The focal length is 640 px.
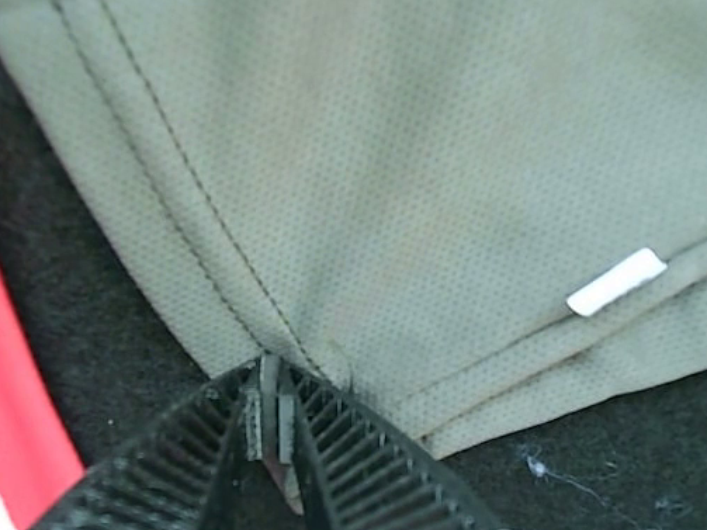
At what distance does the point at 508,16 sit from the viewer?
0.136 meters

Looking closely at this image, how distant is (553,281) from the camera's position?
0.146m

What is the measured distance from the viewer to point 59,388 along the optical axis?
14.2cm

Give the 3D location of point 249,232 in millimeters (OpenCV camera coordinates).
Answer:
(-22, -7, 136)

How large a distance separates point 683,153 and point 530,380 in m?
0.061

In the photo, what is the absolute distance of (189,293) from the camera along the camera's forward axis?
13.7 centimetres

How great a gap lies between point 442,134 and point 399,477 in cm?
7.3

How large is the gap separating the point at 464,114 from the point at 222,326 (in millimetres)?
70

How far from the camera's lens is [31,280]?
12.9 cm

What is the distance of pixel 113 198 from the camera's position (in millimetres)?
134

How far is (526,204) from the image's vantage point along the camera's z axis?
0.142m

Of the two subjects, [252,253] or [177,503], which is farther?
[252,253]

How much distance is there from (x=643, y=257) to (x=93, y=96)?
0.409ft

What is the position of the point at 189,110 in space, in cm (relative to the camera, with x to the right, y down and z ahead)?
(-3.4, -3.2, 13.2)

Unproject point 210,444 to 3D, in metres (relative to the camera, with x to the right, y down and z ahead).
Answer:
(-0.025, 0.032, 0.111)

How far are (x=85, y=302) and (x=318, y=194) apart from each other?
2.14 inches

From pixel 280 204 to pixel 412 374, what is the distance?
0.161 feet

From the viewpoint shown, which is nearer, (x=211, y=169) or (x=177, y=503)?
(x=177, y=503)

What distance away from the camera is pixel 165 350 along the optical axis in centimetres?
14.4

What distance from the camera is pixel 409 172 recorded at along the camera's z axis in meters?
0.140

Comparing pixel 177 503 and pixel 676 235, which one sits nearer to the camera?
pixel 177 503
